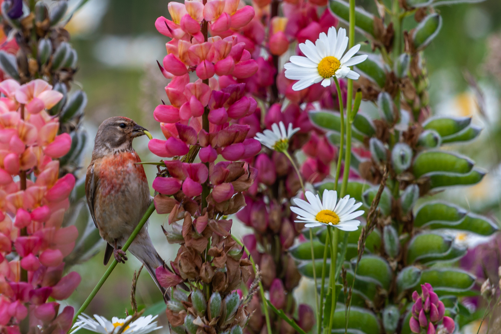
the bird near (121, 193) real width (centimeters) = 4.7
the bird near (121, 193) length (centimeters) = 14.0
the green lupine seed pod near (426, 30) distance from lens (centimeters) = 58.5
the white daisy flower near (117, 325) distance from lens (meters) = 0.517
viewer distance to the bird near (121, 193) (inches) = 26.0
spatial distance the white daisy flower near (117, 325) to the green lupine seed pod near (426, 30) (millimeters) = 280
